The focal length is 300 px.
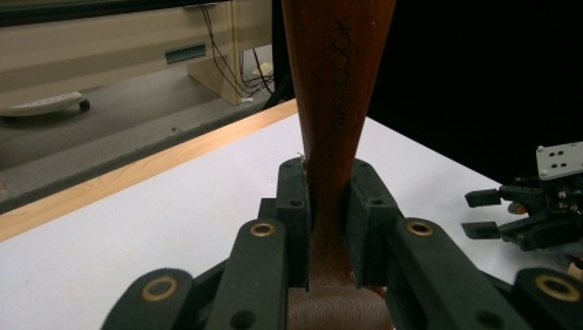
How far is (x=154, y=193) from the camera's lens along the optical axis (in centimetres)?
44.1

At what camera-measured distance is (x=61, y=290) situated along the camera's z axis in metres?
0.324

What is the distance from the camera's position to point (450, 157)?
4.495 feet

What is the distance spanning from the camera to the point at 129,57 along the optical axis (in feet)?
4.251

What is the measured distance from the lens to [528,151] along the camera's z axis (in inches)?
44.33

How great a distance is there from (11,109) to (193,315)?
76.99 inches

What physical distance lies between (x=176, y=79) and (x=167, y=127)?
592mm

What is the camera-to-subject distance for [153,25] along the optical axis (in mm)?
1294

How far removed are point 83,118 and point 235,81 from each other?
0.852m

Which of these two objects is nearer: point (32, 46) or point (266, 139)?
point (266, 139)

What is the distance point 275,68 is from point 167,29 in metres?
0.570

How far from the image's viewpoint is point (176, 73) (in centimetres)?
211.4

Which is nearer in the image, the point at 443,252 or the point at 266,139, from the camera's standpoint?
the point at 443,252

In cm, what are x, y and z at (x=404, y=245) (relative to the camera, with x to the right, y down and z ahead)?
(2.5, 1.8, 6.5)

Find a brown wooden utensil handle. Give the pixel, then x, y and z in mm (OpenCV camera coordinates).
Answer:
[334,83], at (10, -18, 66)

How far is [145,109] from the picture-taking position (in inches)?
67.87

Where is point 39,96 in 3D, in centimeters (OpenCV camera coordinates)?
(-97.9, -26.5, 114.7)

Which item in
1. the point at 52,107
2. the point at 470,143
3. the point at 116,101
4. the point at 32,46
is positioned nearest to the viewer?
the point at 32,46
